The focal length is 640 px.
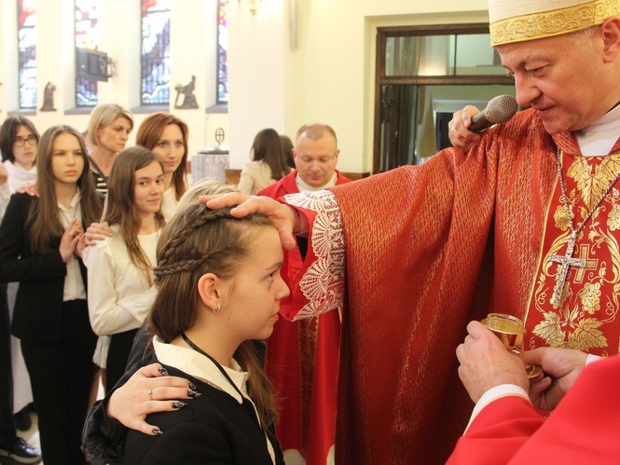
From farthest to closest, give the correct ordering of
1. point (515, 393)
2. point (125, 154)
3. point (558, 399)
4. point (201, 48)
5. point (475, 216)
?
point (201, 48) → point (125, 154) → point (475, 216) → point (558, 399) → point (515, 393)

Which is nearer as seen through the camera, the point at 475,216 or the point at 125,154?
the point at 475,216

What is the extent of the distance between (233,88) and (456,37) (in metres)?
2.39

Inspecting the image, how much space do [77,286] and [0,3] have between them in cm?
1314

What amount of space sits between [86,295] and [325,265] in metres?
1.83

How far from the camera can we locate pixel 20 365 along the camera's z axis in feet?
13.2

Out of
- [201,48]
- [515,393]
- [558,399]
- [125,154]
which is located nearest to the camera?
[515,393]

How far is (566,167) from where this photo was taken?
1.67 metres

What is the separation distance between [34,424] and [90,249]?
6.04 feet

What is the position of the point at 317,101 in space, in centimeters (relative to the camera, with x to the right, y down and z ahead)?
(8, -138, 671)

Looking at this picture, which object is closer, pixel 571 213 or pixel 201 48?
pixel 571 213

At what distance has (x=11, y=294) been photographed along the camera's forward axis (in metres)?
4.10

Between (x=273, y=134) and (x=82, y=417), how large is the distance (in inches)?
112

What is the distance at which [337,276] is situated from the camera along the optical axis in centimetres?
178

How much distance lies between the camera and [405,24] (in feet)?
21.3

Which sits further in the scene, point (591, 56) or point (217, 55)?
point (217, 55)

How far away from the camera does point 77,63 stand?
12308mm

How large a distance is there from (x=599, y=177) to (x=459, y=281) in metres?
0.43

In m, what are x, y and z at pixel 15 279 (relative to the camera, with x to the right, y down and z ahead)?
(-1.40, 0.22, 3.01)

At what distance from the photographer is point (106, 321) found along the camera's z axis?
2735 millimetres

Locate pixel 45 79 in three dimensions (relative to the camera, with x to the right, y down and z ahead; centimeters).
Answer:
(-554, -320, 1321)

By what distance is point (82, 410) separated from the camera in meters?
3.17

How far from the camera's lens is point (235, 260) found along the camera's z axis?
1511mm
